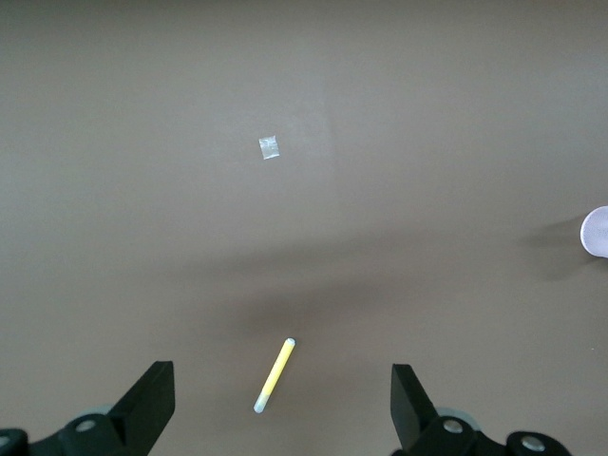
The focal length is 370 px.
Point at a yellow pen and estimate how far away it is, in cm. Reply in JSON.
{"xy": [275, 373], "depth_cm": 58.1}
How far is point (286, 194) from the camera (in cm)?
55.2
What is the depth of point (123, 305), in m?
0.564
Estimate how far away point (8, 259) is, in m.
0.547
